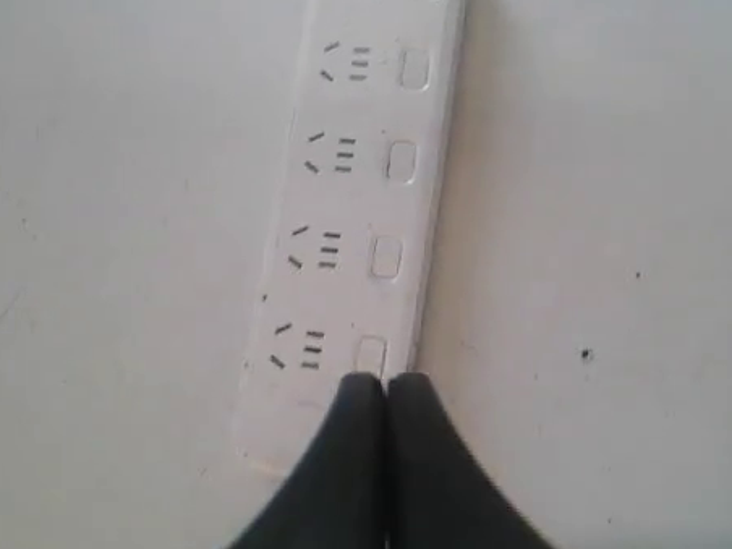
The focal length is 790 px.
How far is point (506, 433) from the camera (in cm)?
33.5
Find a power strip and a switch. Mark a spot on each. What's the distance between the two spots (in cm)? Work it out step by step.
Power strip: at (350, 240), depth ≈ 34.4 cm
Switch: at (404, 151), depth ≈ 35.3 cm
Difference across the image ≈ 4.6 cm
Depth difference = 35.3 − 34.4 = 0.9 cm
Total distance = √(difference across the image² + depth difference²) = √(4.6² + 0.9²) = 4.7 cm
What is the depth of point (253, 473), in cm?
35.4
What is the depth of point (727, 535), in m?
0.311
